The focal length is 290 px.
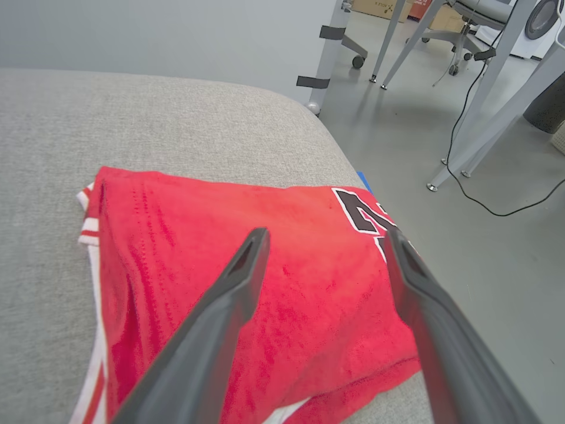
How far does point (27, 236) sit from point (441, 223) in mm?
894

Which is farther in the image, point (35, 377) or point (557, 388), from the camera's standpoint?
point (557, 388)

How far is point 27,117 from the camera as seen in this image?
0.813 feet

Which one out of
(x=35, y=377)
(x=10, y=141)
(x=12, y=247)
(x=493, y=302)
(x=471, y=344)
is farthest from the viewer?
(x=493, y=302)

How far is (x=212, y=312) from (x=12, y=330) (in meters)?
0.134

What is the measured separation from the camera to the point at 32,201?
0.194 m

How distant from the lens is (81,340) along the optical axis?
0.494 feet

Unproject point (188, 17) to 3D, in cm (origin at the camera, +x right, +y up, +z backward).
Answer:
(-14.5, 29.9, -45.6)

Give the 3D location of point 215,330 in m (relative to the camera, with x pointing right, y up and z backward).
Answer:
(-0.016, -0.029, -0.073)

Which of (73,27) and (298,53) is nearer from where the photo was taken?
(73,27)

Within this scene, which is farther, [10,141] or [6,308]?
[10,141]

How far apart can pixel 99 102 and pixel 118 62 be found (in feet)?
0.818

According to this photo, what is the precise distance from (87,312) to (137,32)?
1.495ft

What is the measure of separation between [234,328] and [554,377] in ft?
2.707

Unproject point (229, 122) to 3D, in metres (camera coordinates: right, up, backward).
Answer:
(-0.057, 0.097, -0.322)

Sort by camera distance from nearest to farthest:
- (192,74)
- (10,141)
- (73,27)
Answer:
(10,141), (73,27), (192,74)

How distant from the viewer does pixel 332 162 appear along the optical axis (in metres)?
0.322

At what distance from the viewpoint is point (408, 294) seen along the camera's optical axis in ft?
0.255

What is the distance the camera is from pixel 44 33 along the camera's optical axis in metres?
0.428

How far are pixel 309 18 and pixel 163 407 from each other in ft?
1.904

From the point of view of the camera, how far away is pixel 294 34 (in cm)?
51.0

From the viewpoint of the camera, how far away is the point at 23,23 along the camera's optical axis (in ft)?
1.355

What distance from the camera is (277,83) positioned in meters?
0.576
